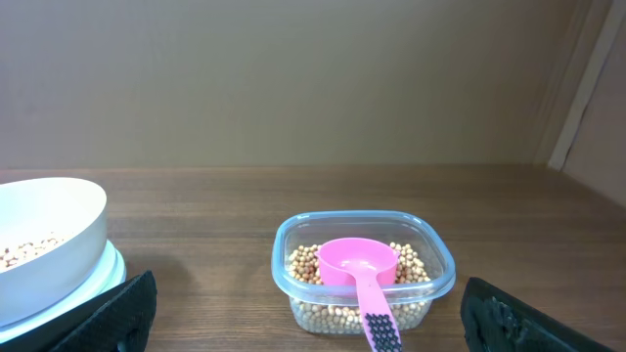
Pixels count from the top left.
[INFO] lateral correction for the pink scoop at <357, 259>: Right
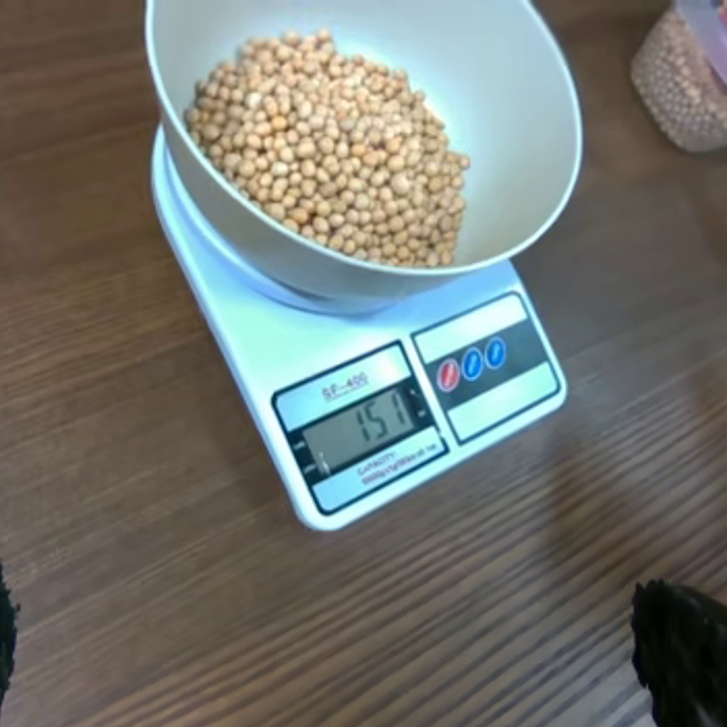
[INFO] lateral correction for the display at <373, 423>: Right
